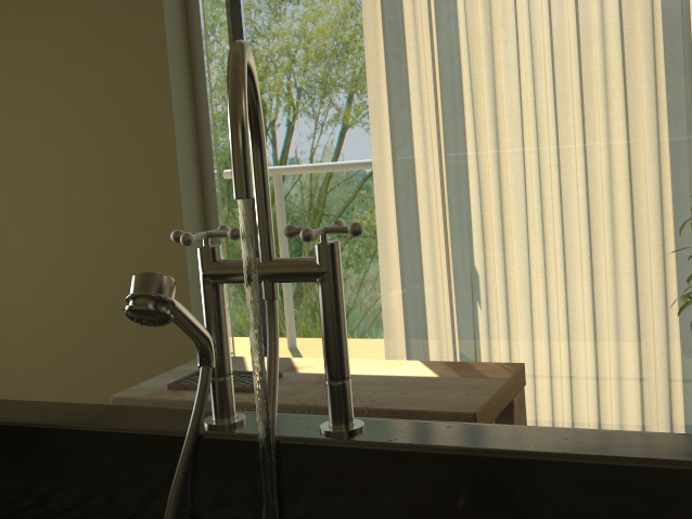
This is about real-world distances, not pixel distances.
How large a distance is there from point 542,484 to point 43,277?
11.3 feet

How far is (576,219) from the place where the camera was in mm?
3126

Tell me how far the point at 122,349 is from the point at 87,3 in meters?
1.42

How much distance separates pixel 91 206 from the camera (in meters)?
3.97

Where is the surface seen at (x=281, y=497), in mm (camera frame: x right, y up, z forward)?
(-77, -283, 1156)

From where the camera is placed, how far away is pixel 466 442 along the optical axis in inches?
42.4

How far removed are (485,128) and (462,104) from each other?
0.11 meters

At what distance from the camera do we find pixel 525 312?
326cm

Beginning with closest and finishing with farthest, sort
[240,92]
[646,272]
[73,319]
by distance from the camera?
[240,92] < [646,272] < [73,319]

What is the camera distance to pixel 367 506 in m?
1.11

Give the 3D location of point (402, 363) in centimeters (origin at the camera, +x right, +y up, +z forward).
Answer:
(17, -32, 298)

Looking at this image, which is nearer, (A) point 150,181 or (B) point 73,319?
(A) point 150,181

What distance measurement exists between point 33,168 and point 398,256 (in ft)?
5.55

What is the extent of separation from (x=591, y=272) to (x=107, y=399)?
210 centimetres

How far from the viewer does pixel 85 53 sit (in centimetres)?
387

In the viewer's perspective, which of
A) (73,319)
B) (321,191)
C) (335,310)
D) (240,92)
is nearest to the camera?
(240,92)

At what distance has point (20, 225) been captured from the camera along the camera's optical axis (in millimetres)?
4136

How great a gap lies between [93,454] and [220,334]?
0.24 m

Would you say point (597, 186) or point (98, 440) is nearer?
point (98, 440)

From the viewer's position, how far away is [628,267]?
10.2 feet

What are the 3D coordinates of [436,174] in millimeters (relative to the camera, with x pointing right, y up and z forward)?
(313, 293, 3316)

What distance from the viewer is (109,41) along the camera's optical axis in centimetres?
382

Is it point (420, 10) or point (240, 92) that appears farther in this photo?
point (420, 10)
